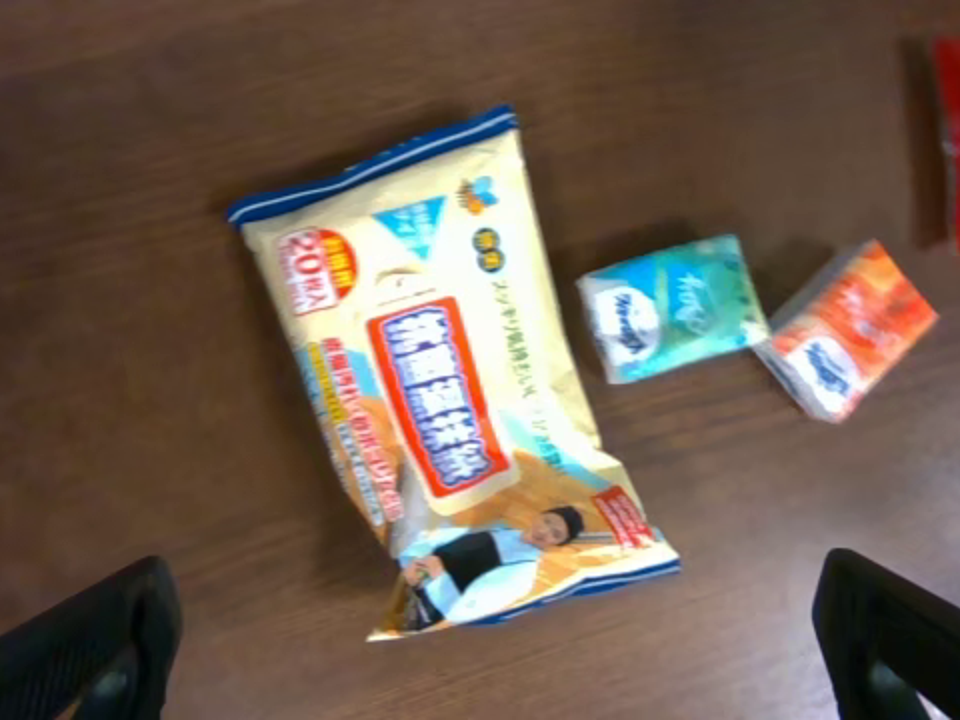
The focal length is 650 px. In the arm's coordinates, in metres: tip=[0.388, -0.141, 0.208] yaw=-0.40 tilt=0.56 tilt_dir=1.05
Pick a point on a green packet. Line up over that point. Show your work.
Green packet: at (671, 301)
Going straight down, the gripper lands at: (466, 481)
Error right in the image ≈ 0.093 m
Error up in the image ≈ 0.082 m
Image right, in the arm's axes = (cos(yaw), sin(yaw)) = (cos(-0.40), sin(-0.40)) = (0.921, -0.389)
Image up, in the arm's axes = (-sin(yaw), cos(yaw)) = (0.389, 0.921)
Move = error right × image right + error up × image up = 0.093 × (0.921, -0.389) + 0.082 × (0.389, 0.921) = (0.118, 0.039) m
Target = tip + move = (0.388, -0.141) + (0.118, 0.039) = (0.506, -0.102) m
Length of the move = √(0.118² + 0.039²) = 0.124 m
Lined up already (within 0.02 m)? 0.124 ≥ 0.02, so no
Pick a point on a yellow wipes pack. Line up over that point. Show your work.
Yellow wipes pack: at (395, 247)
Going straight down, the gripper lands at: (466, 481)
Error right in the image ≈ -0.032 m
Error up in the image ≈ 0.102 m
Image right, in the arm's axes = (cos(yaw), sin(yaw)) = (cos(-0.40), sin(-0.40)) = (0.921, -0.389)
Image up, in the arm's axes = (-sin(yaw), cos(yaw)) = (0.389, 0.921)
Move = error right × image right + error up × image up = -0.032 × (0.921, -0.389) + 0.102 × (0.389, 0.921) = (0.010, 0.106) m
Target = tip + move = (0.388, -0.141) + (0.010, 0.106) = (0.398, -0.035) m
Length of the move = √(0.010² + 0.106²) = 0.106 m
Lined up already (within 0.02 m)? 0.106 ≥ 0.02, so no
